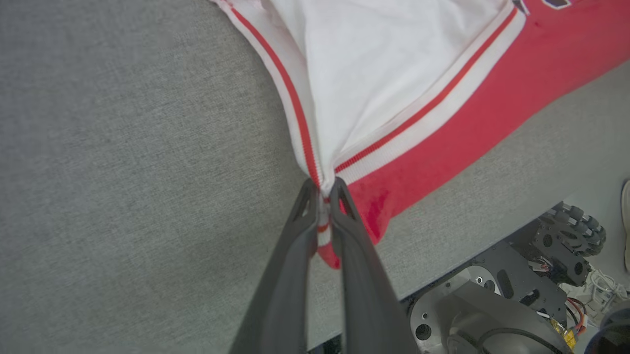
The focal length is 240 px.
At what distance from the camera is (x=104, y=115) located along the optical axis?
5.07 inches

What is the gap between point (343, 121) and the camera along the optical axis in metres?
0.130

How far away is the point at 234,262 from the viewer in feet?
0.479

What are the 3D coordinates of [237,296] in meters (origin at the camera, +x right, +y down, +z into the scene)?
(-0.048, 0.081, 0.149)

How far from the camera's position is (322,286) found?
161 millimetres

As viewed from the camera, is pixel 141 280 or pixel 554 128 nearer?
pixel 141 280

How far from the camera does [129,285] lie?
0.134 metres

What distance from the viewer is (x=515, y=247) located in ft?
1.417

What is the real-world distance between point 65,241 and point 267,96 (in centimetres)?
14.0

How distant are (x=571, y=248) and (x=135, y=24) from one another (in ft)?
2.158

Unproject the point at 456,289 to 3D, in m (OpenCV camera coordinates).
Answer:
(0.240, 0.205, 0.394)

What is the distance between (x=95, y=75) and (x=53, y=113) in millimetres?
30

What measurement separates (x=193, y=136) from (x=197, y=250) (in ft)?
0.221

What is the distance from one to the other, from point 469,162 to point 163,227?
208 millimetres

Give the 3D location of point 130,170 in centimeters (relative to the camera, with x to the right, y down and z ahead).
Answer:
(-10.3, 0.1, 13.2)

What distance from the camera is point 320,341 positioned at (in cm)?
16.5

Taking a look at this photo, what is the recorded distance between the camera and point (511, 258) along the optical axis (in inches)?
16.93

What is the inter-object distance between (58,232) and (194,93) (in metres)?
0.108

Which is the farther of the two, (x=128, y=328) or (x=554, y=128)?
(x=554, y=128)

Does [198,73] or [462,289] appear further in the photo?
[462,289]

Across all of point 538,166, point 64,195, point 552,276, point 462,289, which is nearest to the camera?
point 64,195

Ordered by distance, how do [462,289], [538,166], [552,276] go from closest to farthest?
1. [538,166]
2. [462,289]
3. [552,276]

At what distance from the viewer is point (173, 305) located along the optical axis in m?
0.140
